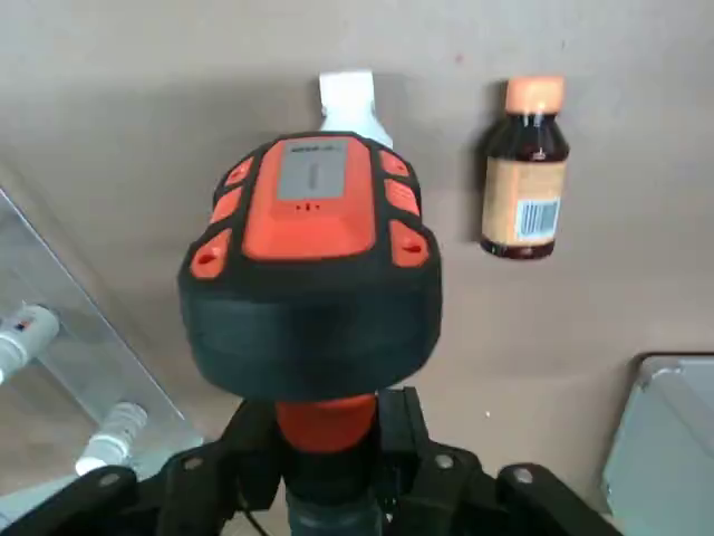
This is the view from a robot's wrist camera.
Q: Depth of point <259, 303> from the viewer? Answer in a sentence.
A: Point <259, 303> sits 2.9 in from the camera.
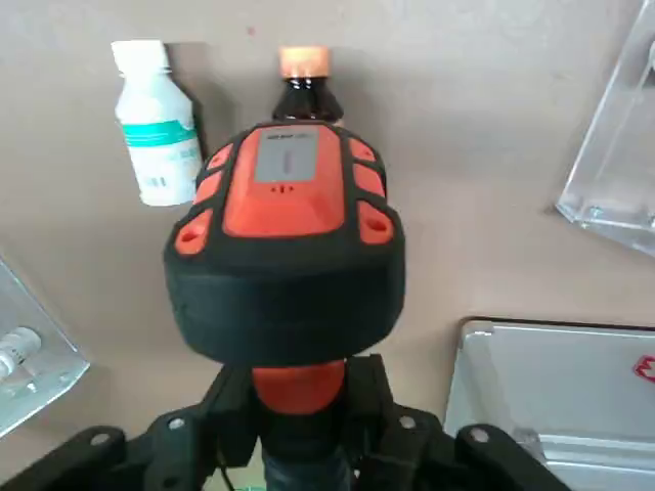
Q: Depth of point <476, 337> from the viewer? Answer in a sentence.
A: Point <476, 337> sits 12.0 in from the camera.
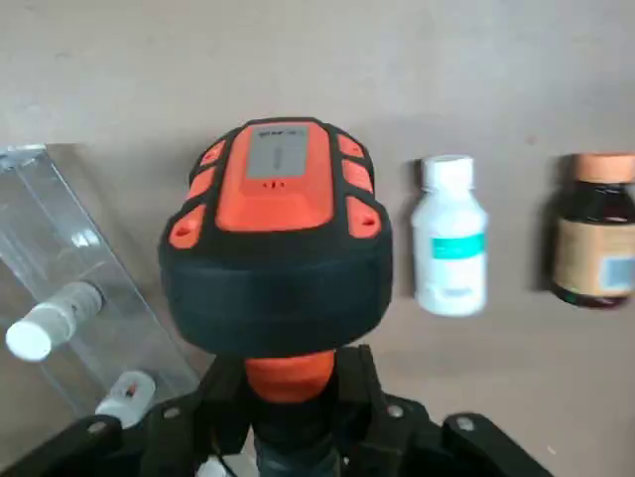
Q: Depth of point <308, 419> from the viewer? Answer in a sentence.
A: Point <308, 419> sits 4.5 in from the camera.
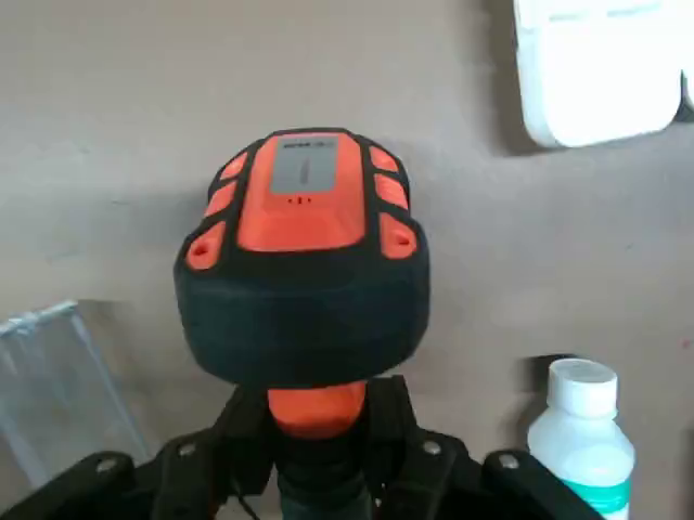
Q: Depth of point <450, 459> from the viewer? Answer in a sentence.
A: Point <450, 459> sits 3.8 in from the camera.
